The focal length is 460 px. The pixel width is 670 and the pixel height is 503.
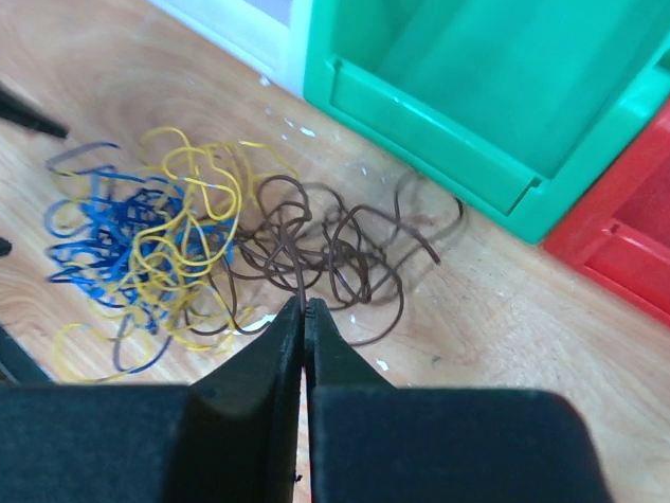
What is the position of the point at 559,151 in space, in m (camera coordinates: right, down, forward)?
(0.100, -0.045, 0.204)

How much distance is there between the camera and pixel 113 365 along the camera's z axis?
265 millimetres

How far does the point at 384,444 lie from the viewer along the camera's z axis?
3.2 centimetres

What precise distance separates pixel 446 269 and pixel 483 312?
26 mm

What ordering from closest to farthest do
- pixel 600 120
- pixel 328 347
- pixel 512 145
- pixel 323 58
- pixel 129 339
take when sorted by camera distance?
pixel 328 347
pixel 600 120
pixel 323 58
pixel 512 145
pixel 129 339

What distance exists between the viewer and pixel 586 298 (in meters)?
0.200

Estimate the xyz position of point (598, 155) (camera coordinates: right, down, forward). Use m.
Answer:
(0.082, -0.030, 0.143)

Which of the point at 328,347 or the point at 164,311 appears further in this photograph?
the point at 164,311

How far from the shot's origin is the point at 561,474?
3.1 cm

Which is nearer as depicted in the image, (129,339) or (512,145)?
(512,145)

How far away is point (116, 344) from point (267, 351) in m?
0.208

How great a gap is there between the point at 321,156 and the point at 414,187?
52mm

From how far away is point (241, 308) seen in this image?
245 mm

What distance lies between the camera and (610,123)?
135 mm

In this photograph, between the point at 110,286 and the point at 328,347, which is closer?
the point at 328,347

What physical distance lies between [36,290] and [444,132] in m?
0.267

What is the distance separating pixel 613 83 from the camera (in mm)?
200

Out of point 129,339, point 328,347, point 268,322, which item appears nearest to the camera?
point 328,347

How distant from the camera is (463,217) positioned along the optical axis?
0.712 feet

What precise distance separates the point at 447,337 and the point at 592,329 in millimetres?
62

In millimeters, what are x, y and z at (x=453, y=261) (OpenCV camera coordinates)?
(56, 4, 217)

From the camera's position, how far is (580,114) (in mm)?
203

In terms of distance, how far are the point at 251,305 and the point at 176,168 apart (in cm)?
9.3
